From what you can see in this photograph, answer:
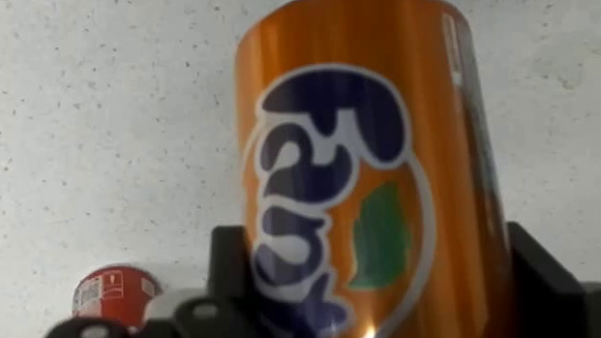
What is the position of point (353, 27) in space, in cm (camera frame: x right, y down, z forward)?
(1.1, -2.9, 14.8)

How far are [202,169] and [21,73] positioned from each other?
116mm

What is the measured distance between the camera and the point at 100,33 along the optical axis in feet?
1.185

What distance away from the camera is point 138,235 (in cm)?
43.3

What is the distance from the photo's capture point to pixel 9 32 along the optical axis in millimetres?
349

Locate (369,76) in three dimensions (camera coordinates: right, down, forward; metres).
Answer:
(0.013, -0.018, 0.144)

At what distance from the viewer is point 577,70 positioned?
44.2 centimetres

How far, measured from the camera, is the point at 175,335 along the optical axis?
11.9 cm

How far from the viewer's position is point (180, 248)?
444mm

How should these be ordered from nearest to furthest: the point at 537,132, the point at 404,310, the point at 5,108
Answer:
the point at 404,310, the point at 5,108, the point at 537,132

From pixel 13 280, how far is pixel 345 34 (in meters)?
0.353

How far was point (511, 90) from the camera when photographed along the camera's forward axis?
44.0 cm

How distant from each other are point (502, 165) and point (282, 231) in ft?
1.168

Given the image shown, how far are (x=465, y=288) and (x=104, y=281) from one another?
1.082 ft

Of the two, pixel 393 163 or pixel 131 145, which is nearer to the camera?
pixel 393 163

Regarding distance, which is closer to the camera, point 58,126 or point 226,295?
point 226,295

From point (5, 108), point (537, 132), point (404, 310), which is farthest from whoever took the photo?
point (537, 132)

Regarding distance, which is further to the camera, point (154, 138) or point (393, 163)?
point (154, 138)

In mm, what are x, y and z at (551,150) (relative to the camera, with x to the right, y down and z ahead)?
(160, -12, 471)

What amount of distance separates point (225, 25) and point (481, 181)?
254 millimetres

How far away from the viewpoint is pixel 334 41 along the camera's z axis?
14.7cm

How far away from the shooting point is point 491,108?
0.443 meters
